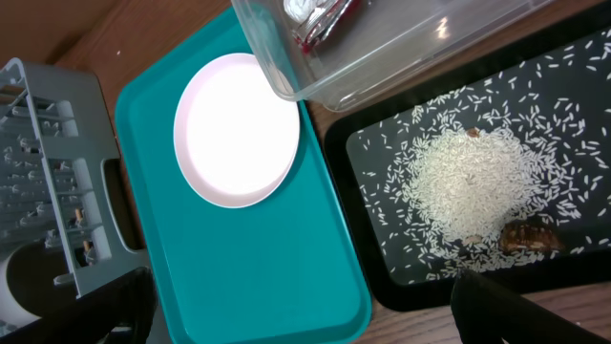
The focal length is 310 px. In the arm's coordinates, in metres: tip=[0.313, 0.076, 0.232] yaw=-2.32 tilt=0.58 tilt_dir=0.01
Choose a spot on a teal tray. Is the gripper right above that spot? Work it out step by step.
Teal tray: pixel (258, 270)
Where the gripper would land: (400, 201)
Error right in the image ≈ -0.169 m
Error up in the image ≈ -0.096 m
Image right, in the arm's axes = (cos(yaw), sin(yaw)) = (cos(-2.32), sin(-2.32)) = (-0.681, -0.732)
Image up, in the arm's axes = (-sin(yaw), cos(yaw)) = (0.732, -0.681)
Move = error right × image right + error up × image up = -0.169 × (-0.681, -0.732) + (-0.096) × (0.732, -0.681) = (0.045, 0.189) m
Target = tip + move = (0.313, 0.076) + (0.045, 0.189) = (0.358, 0.265) m
Distance to move = √(0.045² + 0.189²) = 0.194 m
Lined up (within 0.02 m)? 0.194 ≥ 0.02, so no
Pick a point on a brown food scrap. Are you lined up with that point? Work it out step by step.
Brown food scrap: pixel (525, 235)
Where the gripper would land: (400, 201)
Error right in the image ≈ 0.103 m
Error up in the image ≈ -0.021 m
Image right, in the arm's axes = (cos(yaw), sin(yaw)) = (cos(-2.32), sin(-2.32)) = (-0.681, -0.732)
Image up, in the arm's axes = (-sin(yaw), cos(yaw)) = (0.732, -0.681)
Move = error right × image right + error up × image up = 0.103 × (-0.681, -0.732) + (-0.021) × (0.732, -0.681) = (-0.086, -0.061) m
Target = tip + move = (0.313, 0.076) + (-0.086, -0.061) = (0.227, 0.015) m
Distance to move = √((-0.086)² + (-0.061)²) = 0.105 m
Lined up (within 0.02 m)? 0.105 ≥ 0.02, so no
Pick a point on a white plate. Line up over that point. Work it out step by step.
White plate: pixel (236, 123)
Where the gripper would land: (400, 201)
Error right in the image ≈ -0.201 m
Error up in the image ≈ 0.087 m
Image right, in the arm's axes = (cos(yaw), sin(yaw)) = (cos(-2.32), sin(-2.32)) = (-0.681, -0.732)
Image up, in the arm's axes = (-sin(yaw), cos(yaw)) = (0.732, -0.681)
Move = error right × image right + error up × image up = -0.201 × (-0.681, -0.732) + 0.087 × (0.732, -0.681) = (0.201, 0.088) m
Target = tip + move = (0.313, 0.076) + (0.201, 0.088) = (0.514, 0.164) m
Distance to move = √(0.201² + 0.088²) = 0.219 m
Lined up before the move (within 0.02 m)? 0.219 ≥ 0.02, so no
